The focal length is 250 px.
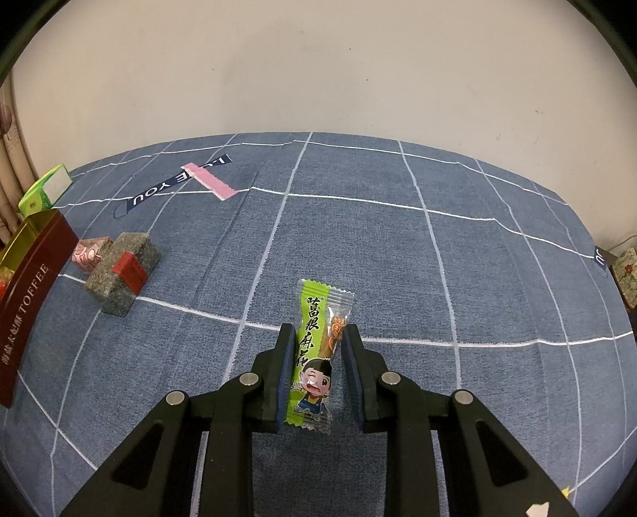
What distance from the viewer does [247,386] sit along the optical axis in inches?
2.85

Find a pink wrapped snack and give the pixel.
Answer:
[90,250]

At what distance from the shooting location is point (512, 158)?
0.268m

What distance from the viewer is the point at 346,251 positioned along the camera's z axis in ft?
0.548

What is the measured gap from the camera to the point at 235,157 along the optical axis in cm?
26.6

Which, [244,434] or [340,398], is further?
[340,398]

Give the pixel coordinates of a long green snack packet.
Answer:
(313, 350)

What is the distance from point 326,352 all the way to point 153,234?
0.180 meters

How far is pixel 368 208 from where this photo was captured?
0.651 ft

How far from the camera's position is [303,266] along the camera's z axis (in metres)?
0.159

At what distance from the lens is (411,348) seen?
0.402ft

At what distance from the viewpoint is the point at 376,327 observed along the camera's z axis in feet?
0.431

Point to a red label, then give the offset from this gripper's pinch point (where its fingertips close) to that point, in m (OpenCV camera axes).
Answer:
(123, 271), offset (-0.129, -0.036, -0.004)

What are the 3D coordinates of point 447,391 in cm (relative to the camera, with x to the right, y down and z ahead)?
(6.9, 6.4, 10.5)

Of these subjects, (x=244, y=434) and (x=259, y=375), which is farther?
(x=259, y=375)

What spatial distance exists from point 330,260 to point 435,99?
287mm

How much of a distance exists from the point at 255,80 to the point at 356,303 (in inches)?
13.14

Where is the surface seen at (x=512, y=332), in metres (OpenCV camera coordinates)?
(0.132, 0.042, 0.123)

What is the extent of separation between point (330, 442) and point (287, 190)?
197mm

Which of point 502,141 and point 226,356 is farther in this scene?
point 502,141
